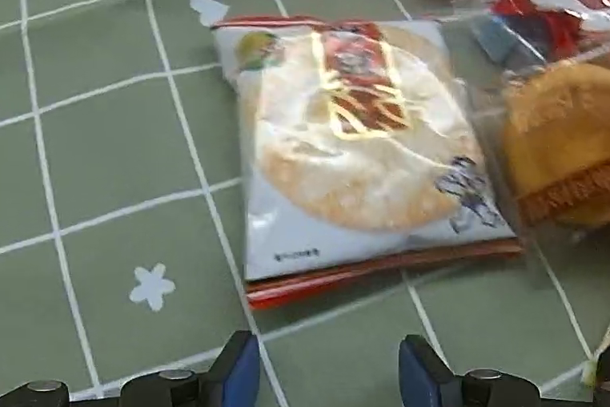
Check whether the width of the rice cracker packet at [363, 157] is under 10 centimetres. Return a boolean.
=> true
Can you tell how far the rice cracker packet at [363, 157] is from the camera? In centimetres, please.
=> 18.1
